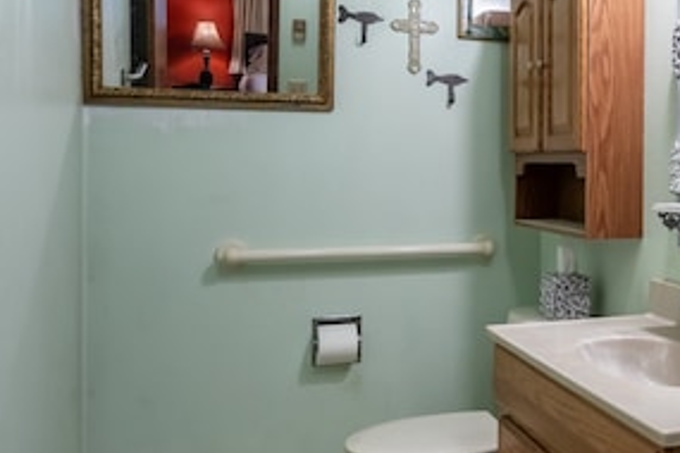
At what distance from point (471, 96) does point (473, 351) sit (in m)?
0.93

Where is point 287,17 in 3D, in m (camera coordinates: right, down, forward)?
(-0.17, -0.70, 2.12)

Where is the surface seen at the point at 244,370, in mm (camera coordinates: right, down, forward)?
(-286, 446, 2263)

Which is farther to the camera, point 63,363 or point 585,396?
point 63,363

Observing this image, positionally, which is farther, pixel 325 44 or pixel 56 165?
pixel 325 44

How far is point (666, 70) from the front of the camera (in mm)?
1637

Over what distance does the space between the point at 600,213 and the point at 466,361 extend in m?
0.85

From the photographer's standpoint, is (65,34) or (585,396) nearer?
(585,396)

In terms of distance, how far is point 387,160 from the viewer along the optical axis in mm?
2247

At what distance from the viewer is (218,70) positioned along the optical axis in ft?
6.93

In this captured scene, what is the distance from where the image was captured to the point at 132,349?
2.20 meters

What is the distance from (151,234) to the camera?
216 centimetres

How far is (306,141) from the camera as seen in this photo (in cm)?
219

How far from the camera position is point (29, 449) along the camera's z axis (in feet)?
5.13

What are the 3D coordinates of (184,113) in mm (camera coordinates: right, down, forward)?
(-480, -375, 2129)

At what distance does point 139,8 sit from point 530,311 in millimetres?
1632

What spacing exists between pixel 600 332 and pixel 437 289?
0.84 meters

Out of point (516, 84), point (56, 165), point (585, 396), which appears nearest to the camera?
point (585, 396)

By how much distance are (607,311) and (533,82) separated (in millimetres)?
762

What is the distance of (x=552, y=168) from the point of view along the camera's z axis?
7.32ft

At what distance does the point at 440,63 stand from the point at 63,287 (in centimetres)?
134

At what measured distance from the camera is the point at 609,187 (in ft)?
5.73

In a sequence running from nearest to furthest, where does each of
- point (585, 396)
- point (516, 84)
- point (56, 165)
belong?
point (585, 396)
point (56, 165)
point (516, 84)
